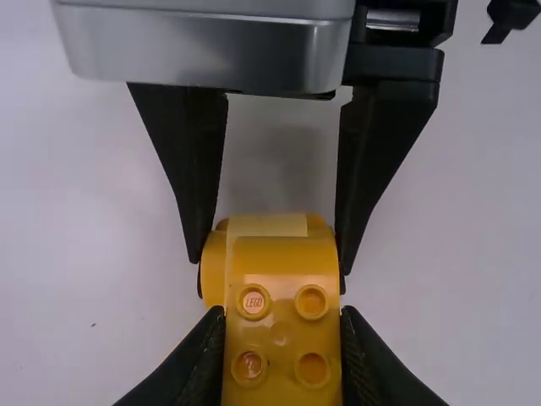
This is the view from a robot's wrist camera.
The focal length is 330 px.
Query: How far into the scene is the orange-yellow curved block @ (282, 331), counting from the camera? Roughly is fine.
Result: 0.09 meters
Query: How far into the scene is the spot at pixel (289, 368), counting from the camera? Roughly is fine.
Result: 0.09 meters
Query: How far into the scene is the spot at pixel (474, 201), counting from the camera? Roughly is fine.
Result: 0.17 meters
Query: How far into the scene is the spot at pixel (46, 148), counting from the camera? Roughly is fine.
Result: 0.20 meters
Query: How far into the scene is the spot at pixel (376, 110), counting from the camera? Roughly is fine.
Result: 0.10 meters
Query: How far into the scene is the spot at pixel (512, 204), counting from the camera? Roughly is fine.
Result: 0.17 meters
